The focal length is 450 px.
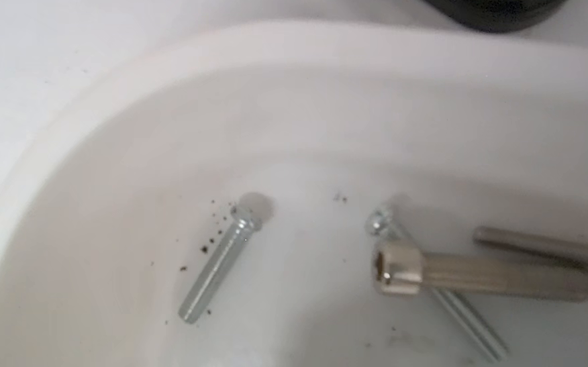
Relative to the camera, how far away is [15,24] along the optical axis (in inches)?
5.21

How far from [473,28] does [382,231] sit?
5.2 cm

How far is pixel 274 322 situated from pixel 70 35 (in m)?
0.101

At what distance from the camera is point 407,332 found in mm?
120

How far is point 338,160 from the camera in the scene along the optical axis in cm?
12.2

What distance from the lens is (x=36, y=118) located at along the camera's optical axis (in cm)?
13.0

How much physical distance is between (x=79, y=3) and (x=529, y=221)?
0.137 m

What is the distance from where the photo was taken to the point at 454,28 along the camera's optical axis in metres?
0.125

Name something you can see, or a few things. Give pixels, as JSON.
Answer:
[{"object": "white box", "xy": [273, 31]}]

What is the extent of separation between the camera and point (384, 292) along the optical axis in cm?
11.5

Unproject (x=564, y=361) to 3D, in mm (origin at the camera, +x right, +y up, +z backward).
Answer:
(63, -40, -119)

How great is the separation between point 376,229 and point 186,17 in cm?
7.7

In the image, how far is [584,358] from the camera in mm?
119

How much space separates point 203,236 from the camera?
0.397 ft

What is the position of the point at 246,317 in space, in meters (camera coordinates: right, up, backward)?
(-0.014, -0.034, -0.121)
